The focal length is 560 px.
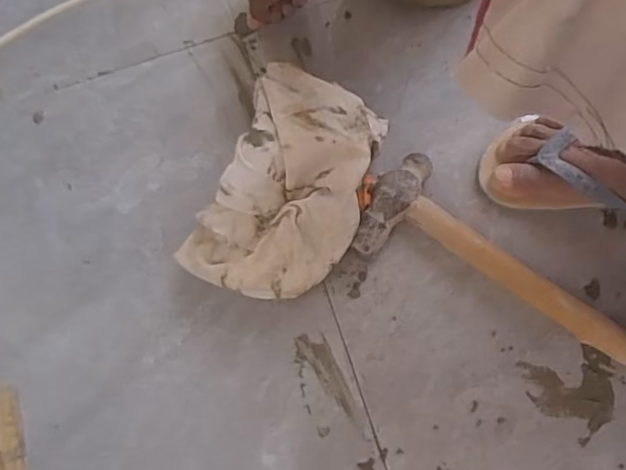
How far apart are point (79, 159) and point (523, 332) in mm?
491

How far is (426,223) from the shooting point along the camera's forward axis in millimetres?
534

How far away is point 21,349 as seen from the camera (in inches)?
22.18

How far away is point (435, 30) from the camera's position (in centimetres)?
62.2

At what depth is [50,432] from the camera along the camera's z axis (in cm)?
53.9

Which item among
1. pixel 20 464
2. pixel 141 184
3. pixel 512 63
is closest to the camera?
pixel 512 63

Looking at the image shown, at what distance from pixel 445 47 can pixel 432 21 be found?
0.034 metres

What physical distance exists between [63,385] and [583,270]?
511mm

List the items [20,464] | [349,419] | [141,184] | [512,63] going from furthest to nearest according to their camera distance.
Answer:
[141,184] → [349,419] → [20,464] → [512,63]

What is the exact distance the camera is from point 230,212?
0.502m

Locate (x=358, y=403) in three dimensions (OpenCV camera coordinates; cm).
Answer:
(4.3, 15.8, 51.8)

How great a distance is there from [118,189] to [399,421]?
0.370 m

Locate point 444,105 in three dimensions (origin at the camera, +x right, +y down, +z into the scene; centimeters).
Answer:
(14.0, -13.7, 59.9)

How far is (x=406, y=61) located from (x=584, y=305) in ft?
1.039

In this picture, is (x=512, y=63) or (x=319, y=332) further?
(x=319, y=332)

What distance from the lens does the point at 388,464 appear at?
1.635 feet

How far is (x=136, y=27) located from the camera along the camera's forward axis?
671 mm

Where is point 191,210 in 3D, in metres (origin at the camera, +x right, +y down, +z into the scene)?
(-0.122, -0.024, 0.587)

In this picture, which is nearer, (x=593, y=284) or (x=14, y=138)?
(x=593, y=284)

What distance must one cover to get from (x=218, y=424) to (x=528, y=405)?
288 mm

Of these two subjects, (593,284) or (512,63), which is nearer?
(512,63)

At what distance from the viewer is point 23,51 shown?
0.668 metres

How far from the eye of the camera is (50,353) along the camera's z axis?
1.838ft
